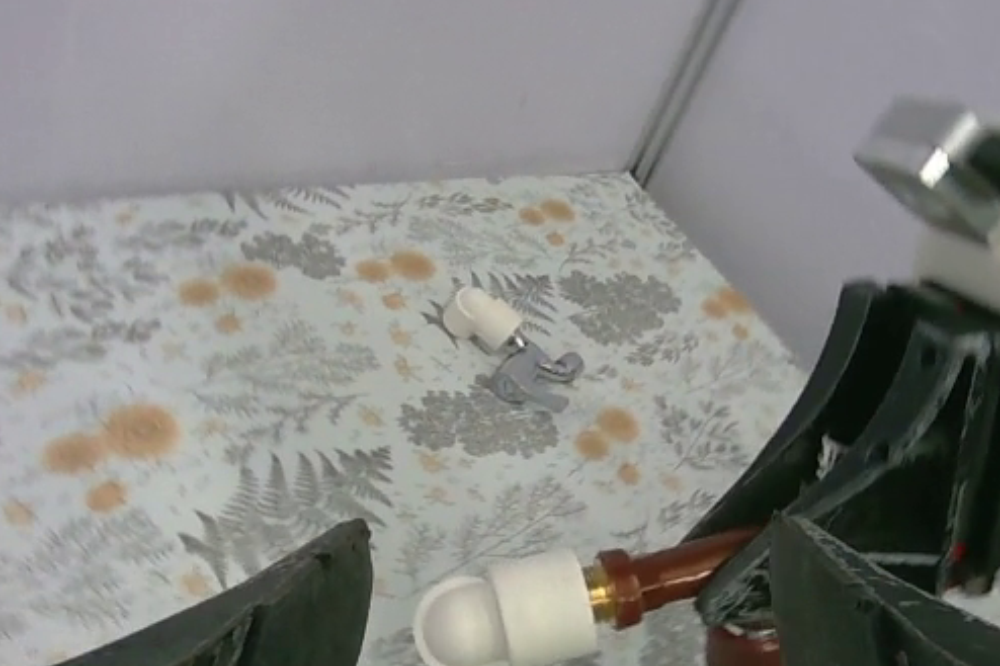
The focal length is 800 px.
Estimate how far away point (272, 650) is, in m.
0.101
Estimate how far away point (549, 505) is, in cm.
60.9
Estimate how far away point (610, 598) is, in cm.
26.0
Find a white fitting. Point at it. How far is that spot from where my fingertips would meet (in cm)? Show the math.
Where the fingertips would meet: at (570, 544), depth ≈ 14.9 cm
White fitting: at (525, 618), depth ≈ 24.9 cm
Ahead = object depth − fingertip depth = 24.9 − 14.9 = 10.0 cm
Right of the fingertips ≈ -1.5 cm
Down from the fingertips ≈ 3.7 cm
Distance = √(ahead² + right² + down²) = √(10.0² + (-1.5)² + 3.7²) = 10.8 cm
